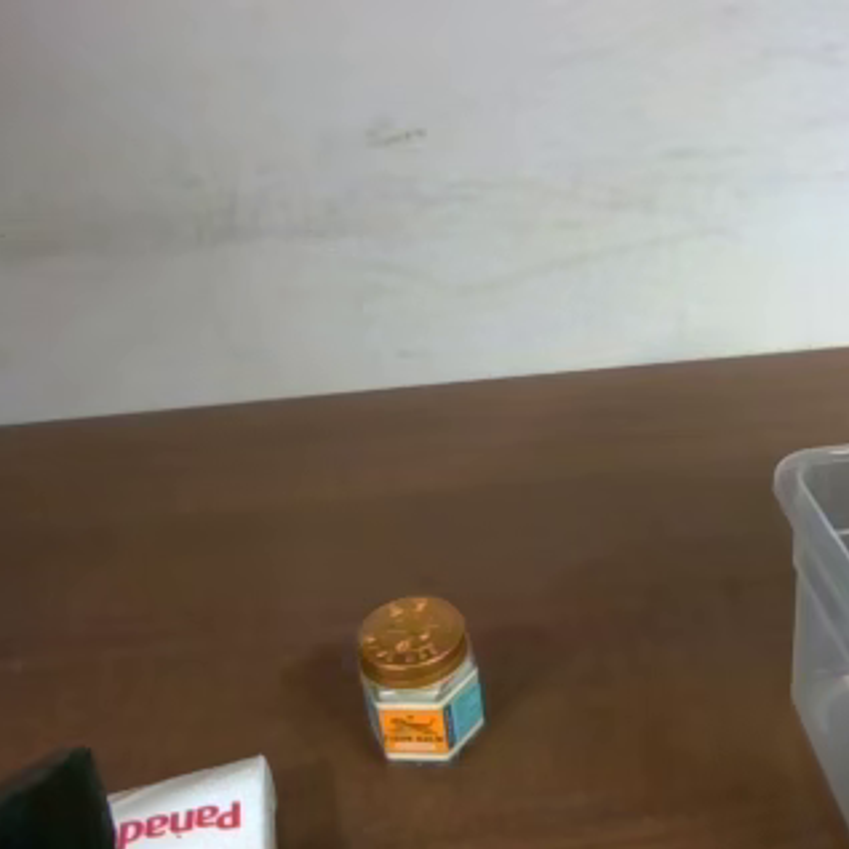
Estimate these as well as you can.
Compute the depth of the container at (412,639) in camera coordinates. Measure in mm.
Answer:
304 millimeters
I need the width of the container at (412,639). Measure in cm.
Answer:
4.0 centimeters
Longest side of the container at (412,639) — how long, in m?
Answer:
0.060 meters
